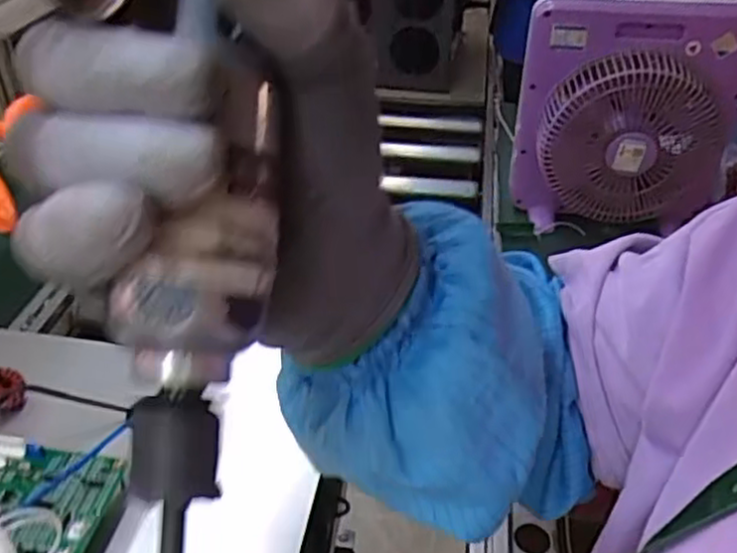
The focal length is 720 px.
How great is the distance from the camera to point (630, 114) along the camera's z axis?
3.271ft

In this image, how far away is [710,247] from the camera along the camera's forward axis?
10.30 inches

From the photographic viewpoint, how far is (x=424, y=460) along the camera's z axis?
24.3cm

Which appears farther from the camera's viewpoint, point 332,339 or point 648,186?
point 648,186

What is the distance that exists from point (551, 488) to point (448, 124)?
4.158 ft

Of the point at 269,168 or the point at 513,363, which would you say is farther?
the point at 513,363

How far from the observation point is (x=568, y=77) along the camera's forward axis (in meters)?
1.036

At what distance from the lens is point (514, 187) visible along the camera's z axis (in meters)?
1.166

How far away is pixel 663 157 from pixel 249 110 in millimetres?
992

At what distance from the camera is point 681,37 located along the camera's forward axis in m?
0.983

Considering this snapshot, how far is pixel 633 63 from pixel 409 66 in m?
0.694

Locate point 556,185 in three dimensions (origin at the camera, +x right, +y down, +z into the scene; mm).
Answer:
(280, -136, 1070)

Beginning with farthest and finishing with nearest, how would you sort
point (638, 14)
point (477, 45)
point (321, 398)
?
point (477, 45) → point (638, 14) → point (321, 398)

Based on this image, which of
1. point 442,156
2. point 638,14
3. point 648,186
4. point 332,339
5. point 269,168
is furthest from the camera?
point 442,156

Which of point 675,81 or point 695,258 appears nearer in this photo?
point 695,258

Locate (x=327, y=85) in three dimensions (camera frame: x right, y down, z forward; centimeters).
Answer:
(-1.0, -4.8, 18.3)

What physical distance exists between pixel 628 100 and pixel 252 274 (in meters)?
0.935

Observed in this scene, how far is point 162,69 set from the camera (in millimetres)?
149

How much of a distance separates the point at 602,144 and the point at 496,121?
0.492 m

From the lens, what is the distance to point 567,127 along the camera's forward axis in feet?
3.345

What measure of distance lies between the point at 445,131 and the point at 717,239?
4.166ft

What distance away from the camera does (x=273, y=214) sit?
0.177 m

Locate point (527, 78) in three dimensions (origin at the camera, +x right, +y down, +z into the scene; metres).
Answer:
(0.232, -0.287, 1.050)
